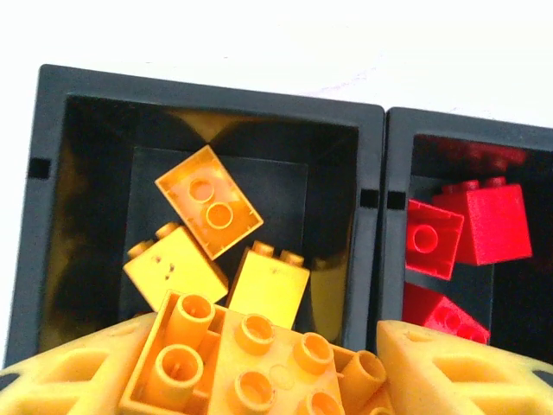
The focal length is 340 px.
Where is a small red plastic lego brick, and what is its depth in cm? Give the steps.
Pixel: (435, 228)
Edges: (422, 271), (437, 207)
Size in pixels = √((437 - 422)² + (271 - 207)²) = 66 px
Actual size ≈ 3.1 cm
Depth = focal length · actual size / size in pixels = 340 · 3.1 / 66 = 16.0 cm
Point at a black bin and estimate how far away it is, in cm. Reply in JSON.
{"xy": [302, 157], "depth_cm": 18.1}
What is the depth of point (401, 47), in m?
0.207
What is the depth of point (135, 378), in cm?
6.4
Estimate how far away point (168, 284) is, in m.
0.156
